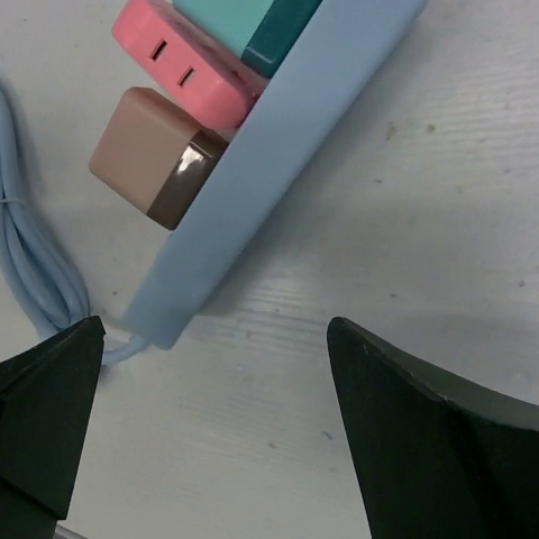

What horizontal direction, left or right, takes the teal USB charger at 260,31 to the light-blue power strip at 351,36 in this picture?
right
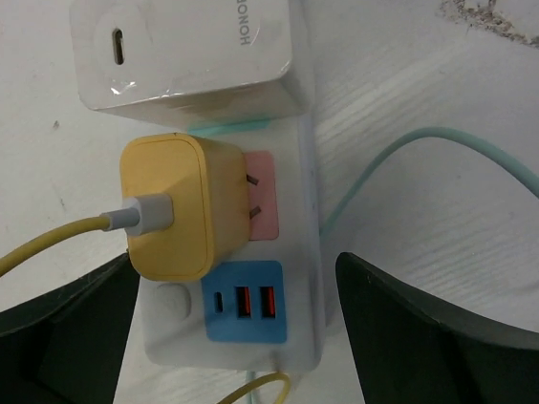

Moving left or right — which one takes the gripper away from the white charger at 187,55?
right
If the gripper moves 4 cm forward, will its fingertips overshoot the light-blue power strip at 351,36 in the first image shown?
no
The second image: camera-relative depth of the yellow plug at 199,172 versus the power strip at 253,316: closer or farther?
closer
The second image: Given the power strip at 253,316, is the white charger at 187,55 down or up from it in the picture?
up
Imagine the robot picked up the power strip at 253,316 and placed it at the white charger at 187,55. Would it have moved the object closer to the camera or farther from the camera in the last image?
closer
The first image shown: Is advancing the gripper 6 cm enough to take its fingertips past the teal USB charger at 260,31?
no
